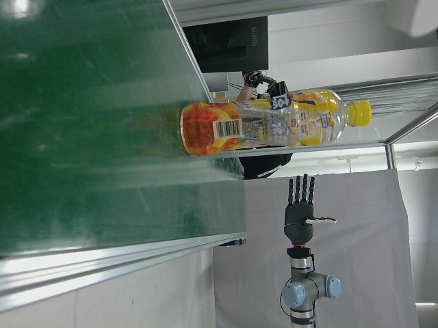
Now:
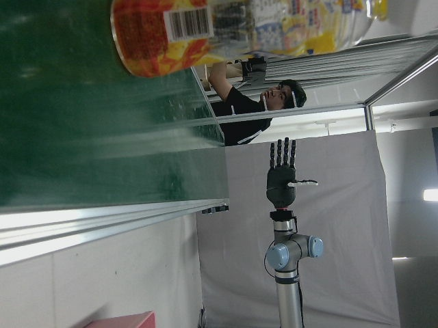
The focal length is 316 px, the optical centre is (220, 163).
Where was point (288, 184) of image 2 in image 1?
[306, 221]
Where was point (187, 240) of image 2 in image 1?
[202, 273]
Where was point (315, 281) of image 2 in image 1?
[333, 323]
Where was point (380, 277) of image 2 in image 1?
[402, 323]
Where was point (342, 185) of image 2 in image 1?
[362, 224]
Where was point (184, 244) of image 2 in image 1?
[199, 277]
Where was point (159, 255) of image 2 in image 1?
[174, 286]
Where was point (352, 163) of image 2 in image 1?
[373, 202]
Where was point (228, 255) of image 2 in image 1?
[243, 290]
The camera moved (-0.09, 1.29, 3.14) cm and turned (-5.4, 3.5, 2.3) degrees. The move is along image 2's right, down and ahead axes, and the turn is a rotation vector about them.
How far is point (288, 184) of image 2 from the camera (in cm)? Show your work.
In image 1: (306, 221)
Lens distortion: small
Without the rotation = (306, 221) rotated by (5.4, -3.5, -2.3) degrees = (286, 187)
Shift in y = 187 − 184 = 3 px, too small to triangulate
Estimated depth ≈ 120.9 cm
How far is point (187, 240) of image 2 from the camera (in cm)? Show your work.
In image 1: (202, 273)
Lens distortion: small
Without the rotation = (202, 273) rotated by (5.4, -3.5, -2.3) degrees = (187, 242)
Shift in y = 242 − 240 = 2 px, too small to triangulate
Estimated depth ≈ 137.2 cm
